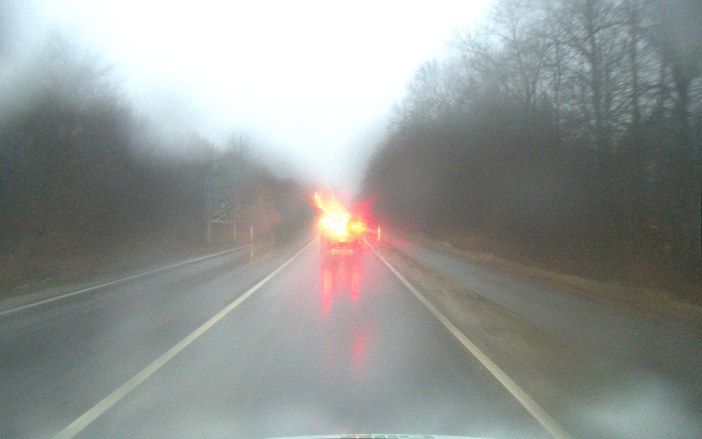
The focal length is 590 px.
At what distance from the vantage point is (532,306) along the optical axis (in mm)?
10349

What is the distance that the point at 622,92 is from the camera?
62.8ft

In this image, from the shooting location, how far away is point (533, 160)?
30.3m

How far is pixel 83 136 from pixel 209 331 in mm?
28282

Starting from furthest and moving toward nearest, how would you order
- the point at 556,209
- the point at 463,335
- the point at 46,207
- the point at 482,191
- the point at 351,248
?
the point at 482,191 > the point at 46,207 > the point at 556,209 > the point at 351,248 > the point at 463,335

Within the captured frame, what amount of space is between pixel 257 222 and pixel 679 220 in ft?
89.6

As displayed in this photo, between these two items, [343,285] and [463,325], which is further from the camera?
[343,285]

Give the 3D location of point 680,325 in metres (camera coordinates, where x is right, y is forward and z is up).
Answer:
(4.89, 8.91, -1.57)

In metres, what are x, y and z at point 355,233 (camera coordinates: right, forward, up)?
(-0.04, 22.81, -0.66)

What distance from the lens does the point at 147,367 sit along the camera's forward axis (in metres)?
5.86

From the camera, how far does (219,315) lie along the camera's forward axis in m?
9.04

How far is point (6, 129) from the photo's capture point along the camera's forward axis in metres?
27.1

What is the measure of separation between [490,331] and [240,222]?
34050 millimetres

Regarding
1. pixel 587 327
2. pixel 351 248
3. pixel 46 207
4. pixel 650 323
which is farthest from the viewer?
pixel 46 207

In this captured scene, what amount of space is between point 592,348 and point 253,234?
3300cm

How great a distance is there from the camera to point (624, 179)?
1985 cm

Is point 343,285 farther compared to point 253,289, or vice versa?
point 343,285

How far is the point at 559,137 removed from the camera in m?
24.6

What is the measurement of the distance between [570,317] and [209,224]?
34225 mm

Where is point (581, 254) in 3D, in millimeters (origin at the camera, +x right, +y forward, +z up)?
(8316, 21893, -1347)

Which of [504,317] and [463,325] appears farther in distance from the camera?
[504,317]

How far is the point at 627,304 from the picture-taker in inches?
415

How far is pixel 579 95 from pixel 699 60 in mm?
5177
